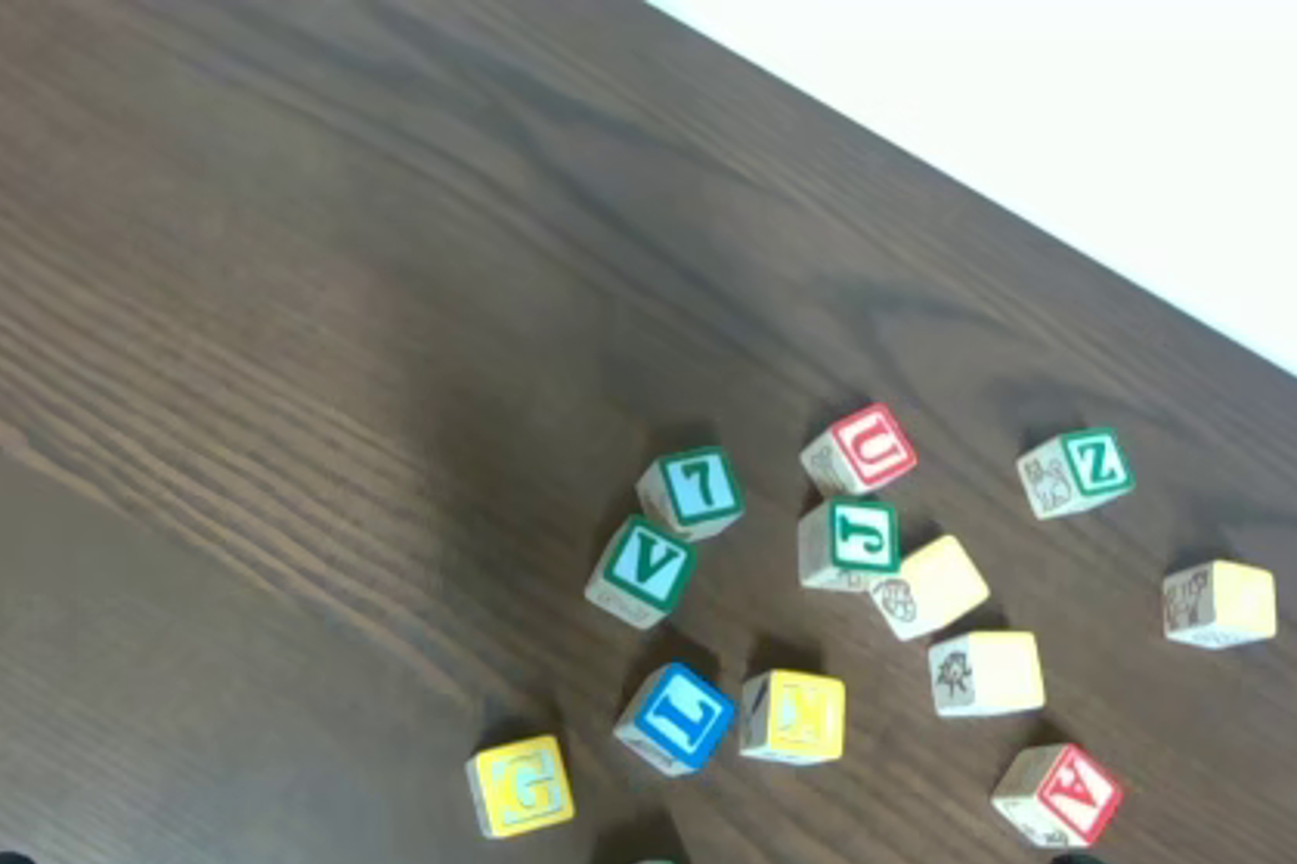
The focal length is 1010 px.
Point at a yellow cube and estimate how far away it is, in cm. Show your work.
Position in the image: (518, 785)
Edge pixels: (475, 799), (565, 776)
Size in the image = √((565 − 475)² + (799 − 776)²) = 93 px
Actual size ≈ 3.3 cm
Distance = focal length × actual size / size in the image = 1010 × 3.3 / 93 = 35.8 cm
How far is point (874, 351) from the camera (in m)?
0.465
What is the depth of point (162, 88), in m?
0.437
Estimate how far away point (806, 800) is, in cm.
40.2
